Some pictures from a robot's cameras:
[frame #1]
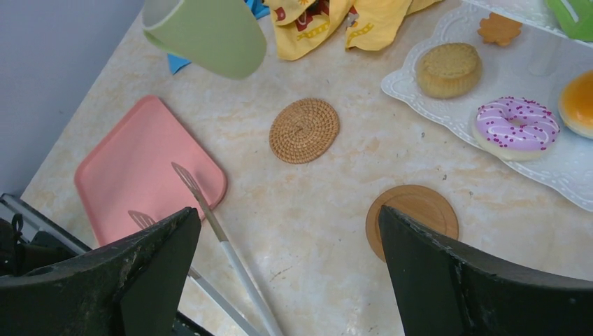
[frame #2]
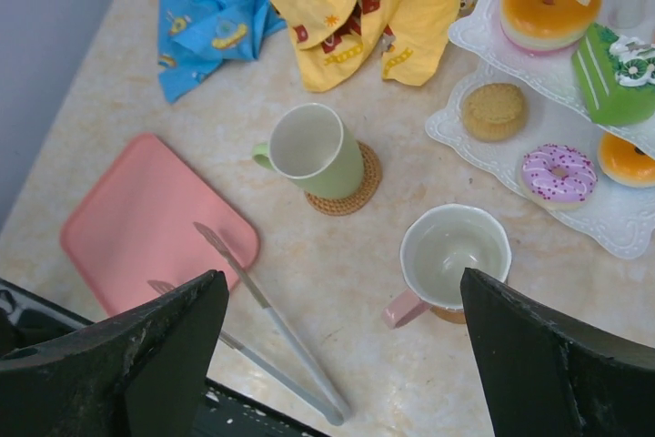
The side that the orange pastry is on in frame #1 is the right.
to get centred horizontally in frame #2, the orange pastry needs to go left.
